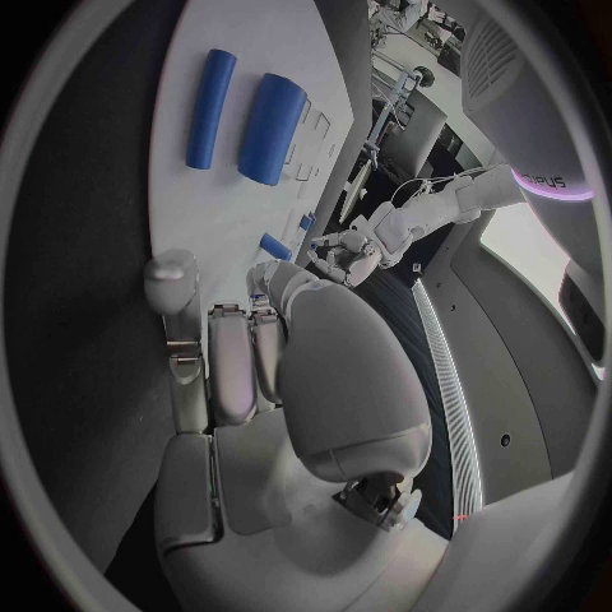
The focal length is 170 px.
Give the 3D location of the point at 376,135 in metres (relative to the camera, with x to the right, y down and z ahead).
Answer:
(0.580, -1.061, 1.011)

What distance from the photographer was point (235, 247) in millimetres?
164

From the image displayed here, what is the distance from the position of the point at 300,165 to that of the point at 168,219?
0.462 feet

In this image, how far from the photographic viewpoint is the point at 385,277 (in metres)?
2.53

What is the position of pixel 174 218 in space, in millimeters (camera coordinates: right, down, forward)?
(-77, -42, 81)

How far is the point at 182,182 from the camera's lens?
74 millimetres

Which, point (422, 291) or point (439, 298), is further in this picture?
point (422, 291)

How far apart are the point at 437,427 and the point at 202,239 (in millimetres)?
1799

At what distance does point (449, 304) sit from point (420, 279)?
122.8 cm

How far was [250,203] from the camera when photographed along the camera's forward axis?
151 millimetres

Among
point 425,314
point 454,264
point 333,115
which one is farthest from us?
point 425,314

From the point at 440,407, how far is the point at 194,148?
200.7cm

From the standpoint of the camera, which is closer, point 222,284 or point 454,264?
point 222,284

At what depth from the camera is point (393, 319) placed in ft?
5.91

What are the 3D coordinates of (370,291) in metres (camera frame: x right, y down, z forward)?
(0.803, -0.137, 1.926)

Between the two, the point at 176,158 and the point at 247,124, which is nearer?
the point at 176,158

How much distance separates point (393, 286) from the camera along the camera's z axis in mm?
2480

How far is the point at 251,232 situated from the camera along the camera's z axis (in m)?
0.18

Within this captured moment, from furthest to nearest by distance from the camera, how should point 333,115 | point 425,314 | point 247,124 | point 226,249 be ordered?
point 425,314 → point 333,115 → point 226,249 → point 247,124

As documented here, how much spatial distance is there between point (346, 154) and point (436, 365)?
7.102 ft

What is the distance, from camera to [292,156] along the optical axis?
0.482 ft

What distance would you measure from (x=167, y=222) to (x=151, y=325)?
7.0 cm

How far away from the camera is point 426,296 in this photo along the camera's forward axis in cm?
251.1
